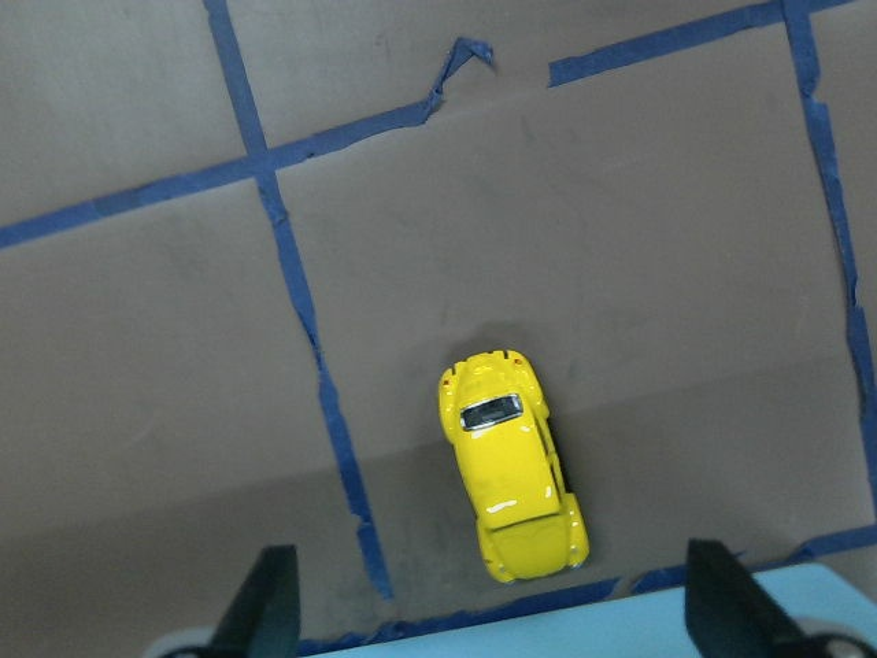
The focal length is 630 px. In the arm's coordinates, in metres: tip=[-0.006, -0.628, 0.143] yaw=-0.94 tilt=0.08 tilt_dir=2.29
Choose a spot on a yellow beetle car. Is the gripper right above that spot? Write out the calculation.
Yellow beetle car: at (491, 403)
Spot straight below the gripper: (491, 442)
Error right in the image ~ 0.000 m
Error up in the image ~ 0.016 m
Image right, in the arm's axes = (cos(yaw), sin(yaw)) = (cos(-0.94), sin(-0.94)) = (0.590, -0.808)
Image up, in the arm's axes = (-sin(yaw), cos(yaw)) = (0.808, 0.590)
Move = error right * image right + error up * image up = 0.000 * (0.590, -0.808) + 0.016 * (0.808, 0.590) = (0.013, 0.009) m
Goal = tip + move = (-0.006, -0.628) + (0.013, 0.009) = (0.007, -0.619) m
Length of the move = sqrt(0.013**2 + 0.009**2) = 0.016 m
Lined up (within 0.02 m)? 0.016 < 0.02, so yes
